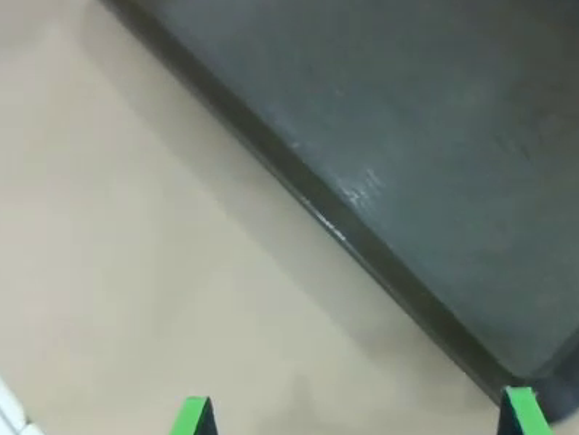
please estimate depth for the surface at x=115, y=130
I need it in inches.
12.2 in
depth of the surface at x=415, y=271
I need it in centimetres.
27.3 cm
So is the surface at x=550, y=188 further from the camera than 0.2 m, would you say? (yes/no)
Yes
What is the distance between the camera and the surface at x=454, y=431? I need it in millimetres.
262 mm
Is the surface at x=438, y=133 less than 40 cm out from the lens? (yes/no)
Yes
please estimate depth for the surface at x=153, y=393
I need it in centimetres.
28.5 cm
